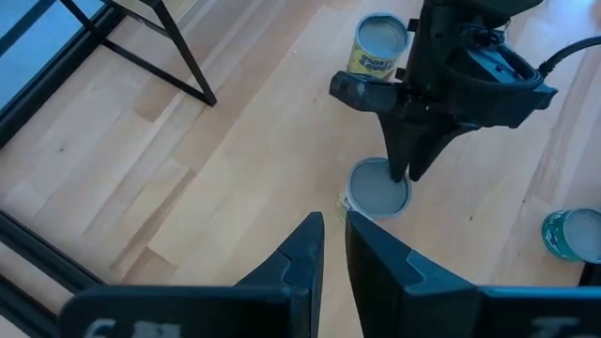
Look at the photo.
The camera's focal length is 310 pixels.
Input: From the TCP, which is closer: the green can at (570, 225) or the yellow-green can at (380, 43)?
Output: the yellow-green can
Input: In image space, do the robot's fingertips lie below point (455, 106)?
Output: yes
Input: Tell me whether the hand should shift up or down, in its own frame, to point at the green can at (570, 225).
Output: down
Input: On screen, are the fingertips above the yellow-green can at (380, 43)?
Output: no
